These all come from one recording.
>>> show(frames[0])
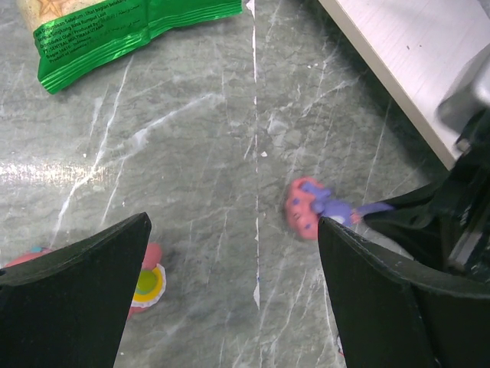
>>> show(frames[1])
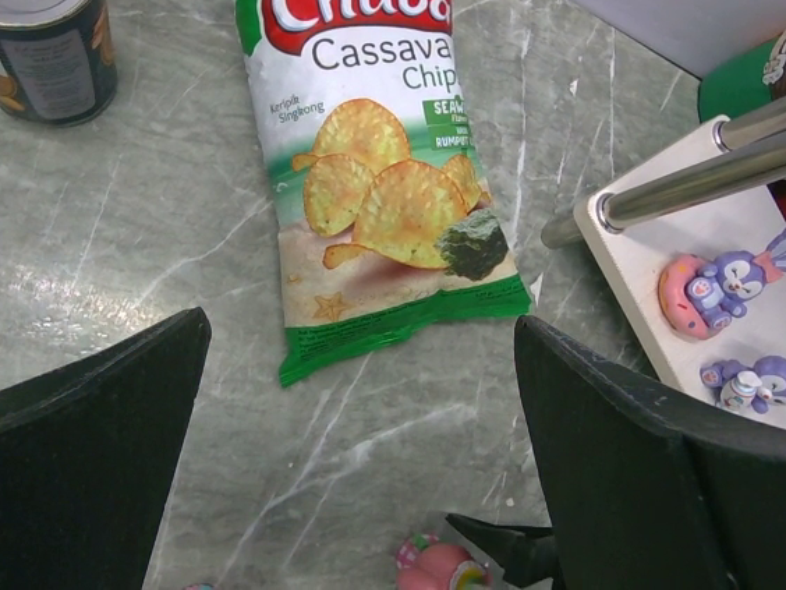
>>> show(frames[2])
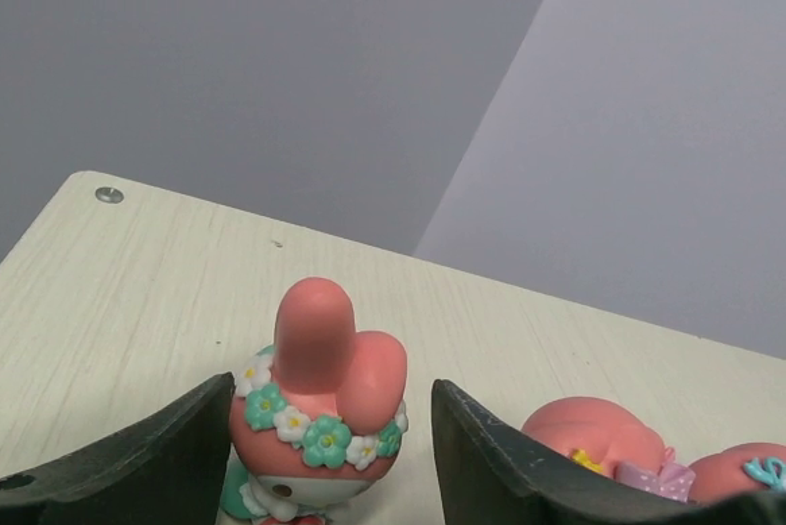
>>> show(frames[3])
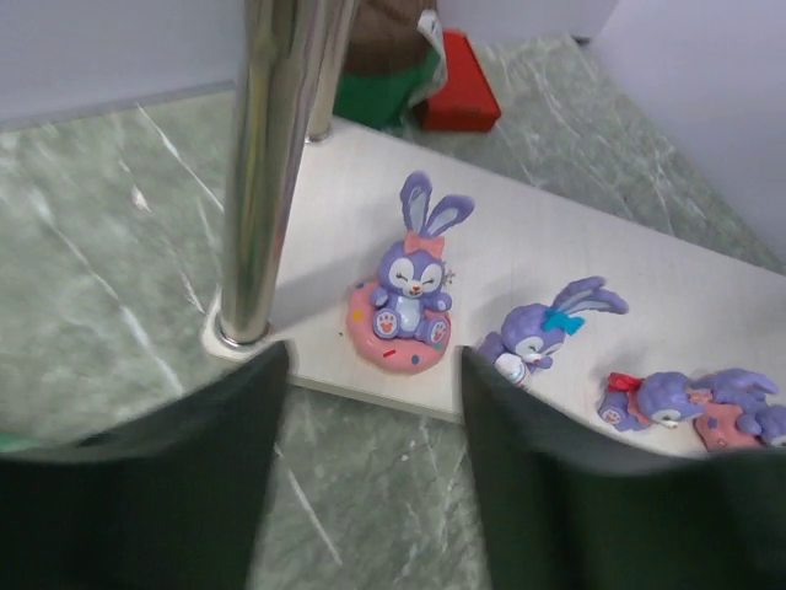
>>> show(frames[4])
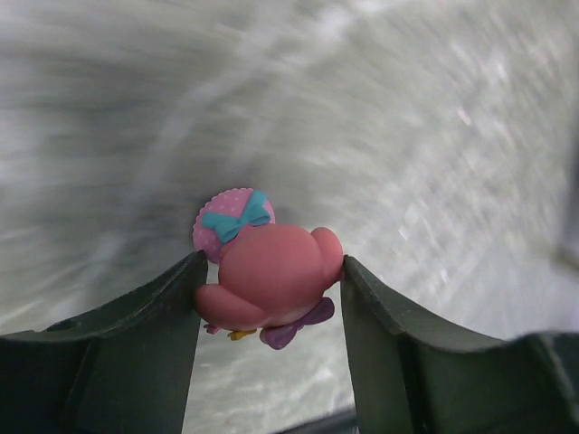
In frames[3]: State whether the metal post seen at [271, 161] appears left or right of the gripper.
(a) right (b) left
b

